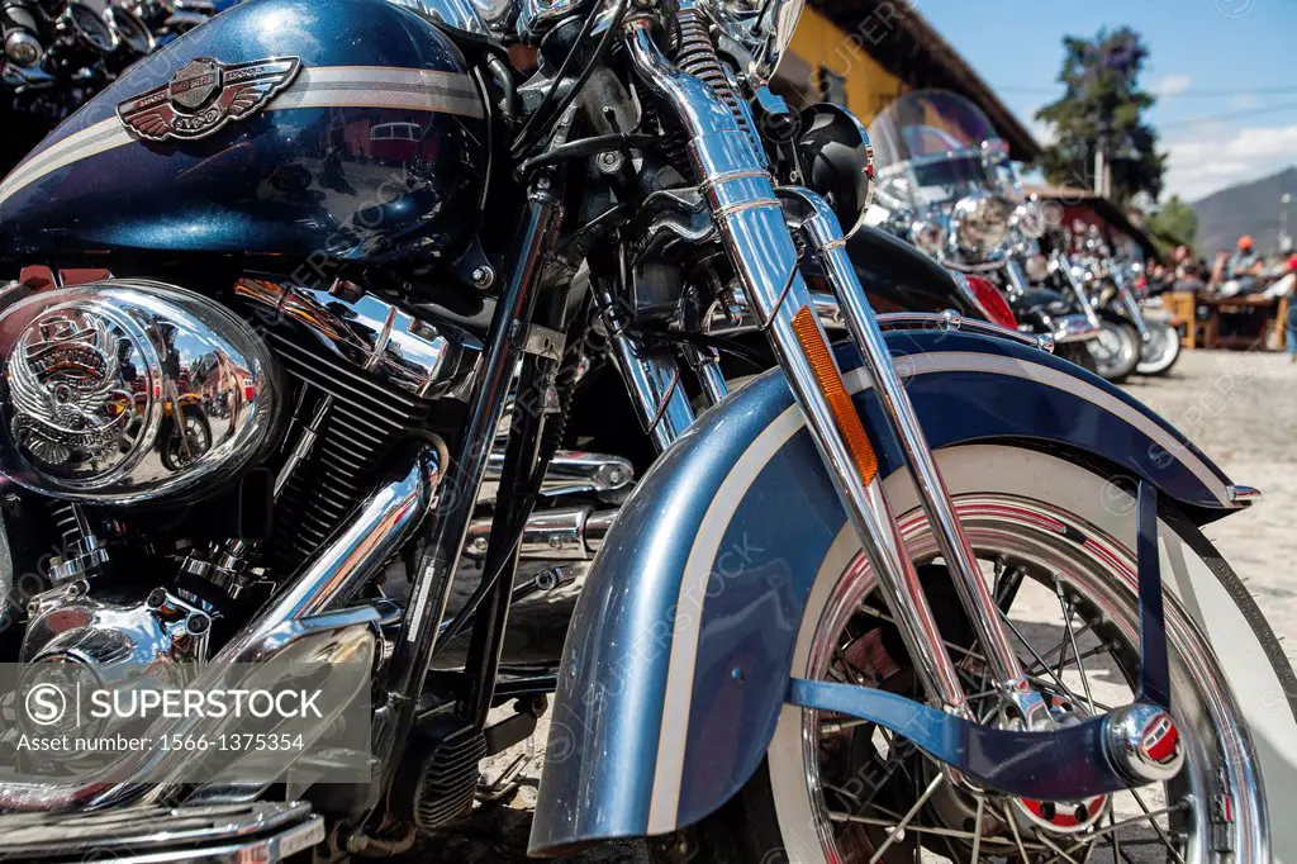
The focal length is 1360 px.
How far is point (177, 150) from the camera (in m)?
1.033
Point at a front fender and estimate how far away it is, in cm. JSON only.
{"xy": [759, 564], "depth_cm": 89.6}
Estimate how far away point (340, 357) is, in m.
1.030
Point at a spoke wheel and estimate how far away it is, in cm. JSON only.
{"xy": [1060, 663], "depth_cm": 107.4}
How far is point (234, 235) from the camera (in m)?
1.035
